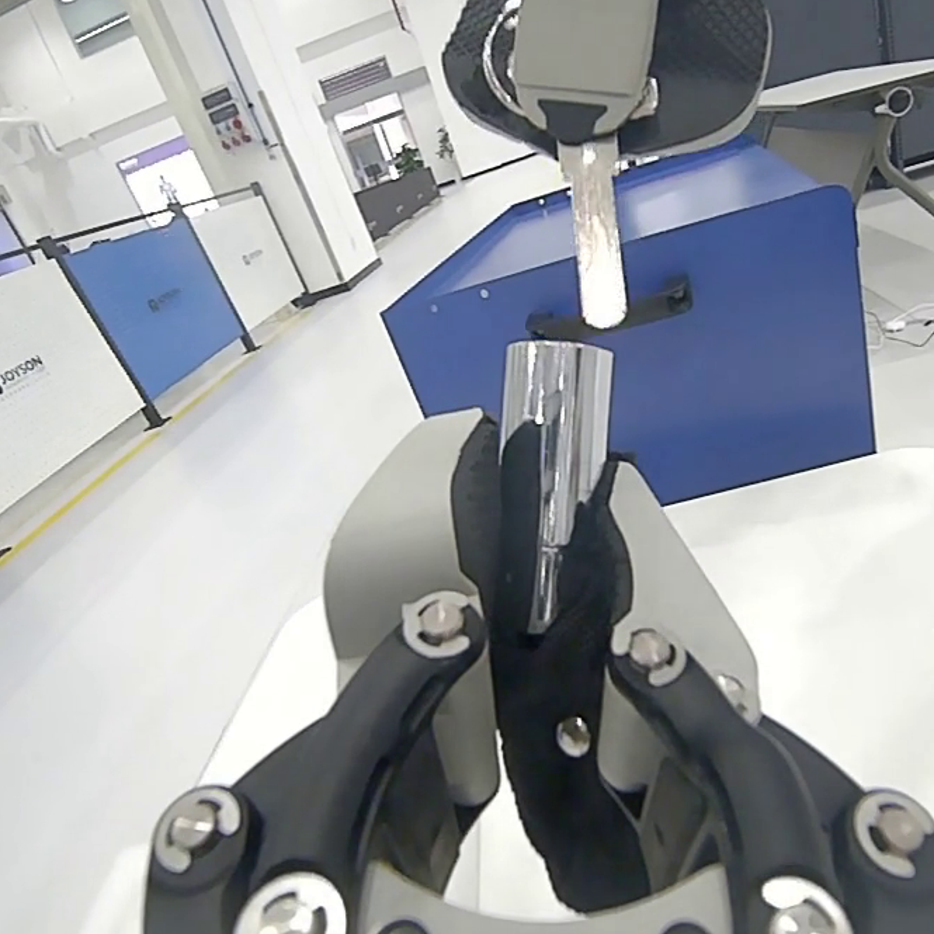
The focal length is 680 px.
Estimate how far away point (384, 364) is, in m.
3.639
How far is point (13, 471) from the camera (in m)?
3.069
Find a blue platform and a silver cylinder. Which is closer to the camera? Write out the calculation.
Blue platform: pixel (739, 391), depth: about 59.0 cm
Silver cylinder: pixel (558, 385), depth: about 12.1 cm
Depths: 12.1 < 59.0
Answer: silver cylinder
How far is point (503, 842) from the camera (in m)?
0.356
